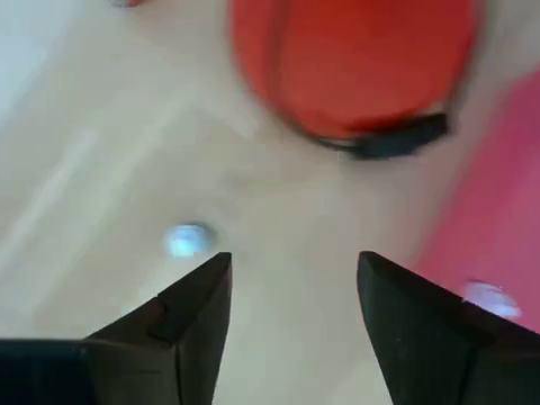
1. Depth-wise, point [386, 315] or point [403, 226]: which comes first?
point [386, 315]
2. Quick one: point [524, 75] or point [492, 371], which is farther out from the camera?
point [524, 75]
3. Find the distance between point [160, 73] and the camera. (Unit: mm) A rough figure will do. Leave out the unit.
232
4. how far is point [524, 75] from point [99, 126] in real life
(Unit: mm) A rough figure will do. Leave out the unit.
278
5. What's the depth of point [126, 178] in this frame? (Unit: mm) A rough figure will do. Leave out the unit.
231
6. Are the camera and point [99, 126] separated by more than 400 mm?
no
